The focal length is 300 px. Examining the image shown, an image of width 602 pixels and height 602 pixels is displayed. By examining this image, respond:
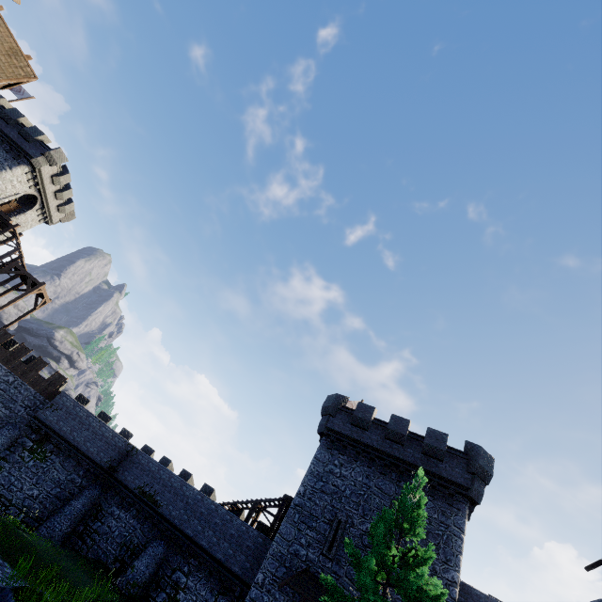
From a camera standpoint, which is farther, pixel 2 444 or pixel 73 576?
pixel 2 444

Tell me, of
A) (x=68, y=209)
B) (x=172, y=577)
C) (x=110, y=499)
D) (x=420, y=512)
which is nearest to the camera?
(x=420, y=512)

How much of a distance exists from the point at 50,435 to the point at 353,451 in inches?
1012

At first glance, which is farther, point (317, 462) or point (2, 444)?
point (2, 444)

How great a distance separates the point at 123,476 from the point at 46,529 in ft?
17.9

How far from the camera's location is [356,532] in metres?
18.0

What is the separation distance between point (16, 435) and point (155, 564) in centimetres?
1562

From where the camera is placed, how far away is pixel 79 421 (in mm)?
26875

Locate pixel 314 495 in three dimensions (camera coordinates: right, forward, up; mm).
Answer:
(899, 19844, -12805)

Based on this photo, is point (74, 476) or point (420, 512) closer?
point (420, 512)

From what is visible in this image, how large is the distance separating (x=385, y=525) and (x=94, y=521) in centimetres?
2539

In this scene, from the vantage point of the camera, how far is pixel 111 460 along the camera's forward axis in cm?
2688

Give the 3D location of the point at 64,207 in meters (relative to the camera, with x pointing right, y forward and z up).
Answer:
(-29.40, 37.41, 11.63)

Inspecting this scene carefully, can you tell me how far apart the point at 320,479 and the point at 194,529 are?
34.2 feet

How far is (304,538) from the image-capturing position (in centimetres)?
1817

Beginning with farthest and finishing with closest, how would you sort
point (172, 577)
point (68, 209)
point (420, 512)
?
point (68, 209)
point (172, 577)
point (420, 512)

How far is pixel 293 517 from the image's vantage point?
1908cm

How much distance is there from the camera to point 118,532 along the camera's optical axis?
2323 centimetres

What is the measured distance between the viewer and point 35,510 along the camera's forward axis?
23750 mm

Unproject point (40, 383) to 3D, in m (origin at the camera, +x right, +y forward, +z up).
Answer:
(-23.30, 26.97, -7.37)

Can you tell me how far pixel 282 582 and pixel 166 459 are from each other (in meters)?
19.8

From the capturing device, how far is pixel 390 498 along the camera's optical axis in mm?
19031

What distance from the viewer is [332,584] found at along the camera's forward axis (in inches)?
422
